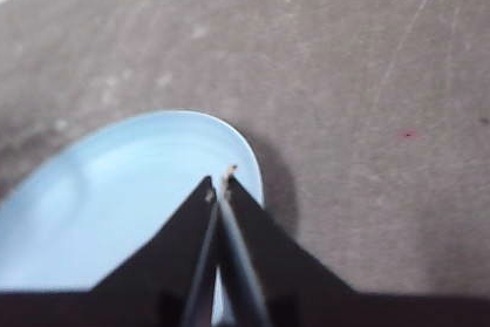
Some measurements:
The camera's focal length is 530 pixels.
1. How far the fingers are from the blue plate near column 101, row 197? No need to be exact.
about 9 inches
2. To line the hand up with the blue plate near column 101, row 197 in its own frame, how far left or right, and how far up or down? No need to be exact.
left by 3 inches, then down by 5 inches
